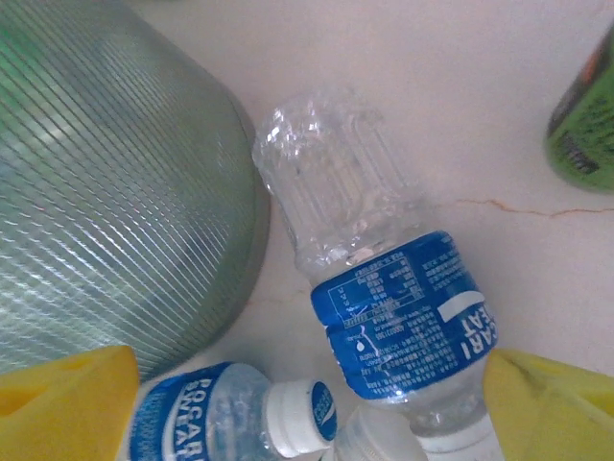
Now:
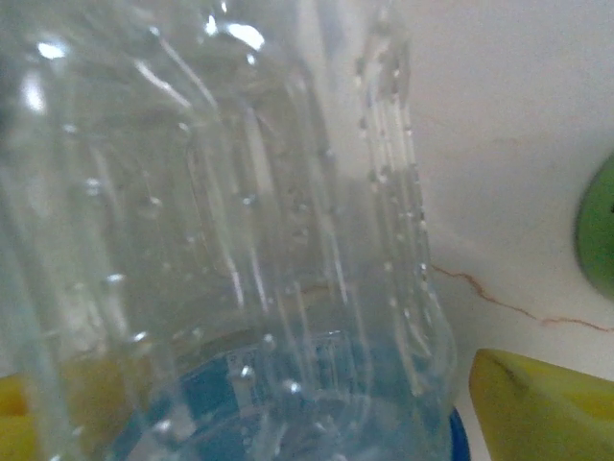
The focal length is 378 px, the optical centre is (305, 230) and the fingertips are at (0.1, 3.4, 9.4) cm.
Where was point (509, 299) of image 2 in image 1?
[523, 206]
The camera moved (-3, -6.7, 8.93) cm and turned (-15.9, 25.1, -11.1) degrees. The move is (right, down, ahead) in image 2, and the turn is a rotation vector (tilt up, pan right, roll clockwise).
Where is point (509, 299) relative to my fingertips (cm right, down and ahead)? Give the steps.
In image 1: (523, 206)
Lens distortion: small
With the camera's turn undone = (523, 206) rotated by (15.9, -25.1, 11.1) degrees = (352, 130)
Parallax in y = 130 - 299 = -169 px
Pixels from centre = 130 - 230 = -100 px
Depth = (focal length * move down - pixels from centre * move ahead) / parallax = (378 * (-6.7) - (-100) * 8.93) / (-169) = (-2532.6 - (-893)) / (-169) = -1639.6 / (-169) = 9.7 cm
Right of the camera = (x - centre x) * depth / focal length = (509 - 305) * 9.7 / 378 = 5.2 cm
Down from the camera = (y - centre y) * depth / focal length = (299 - 230) * 9.7 / 378 = 1.8 cm
Offset = (right, down, depth) - fingertips = (5.2, 1.8, 9.7) - (0.1, 3.4, 9.4) = (5.1, -1.6, 0.3) cm
Between the fingers? no
